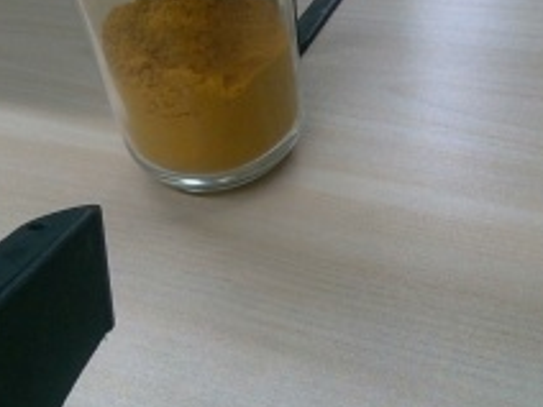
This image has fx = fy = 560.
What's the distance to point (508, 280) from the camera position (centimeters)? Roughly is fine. About 19 cm.
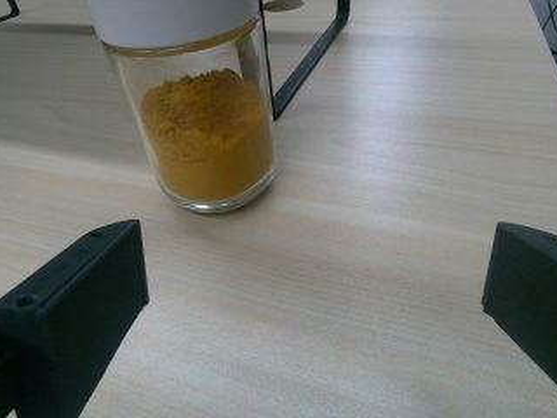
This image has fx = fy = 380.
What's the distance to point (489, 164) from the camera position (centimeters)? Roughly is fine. About 25 cm.
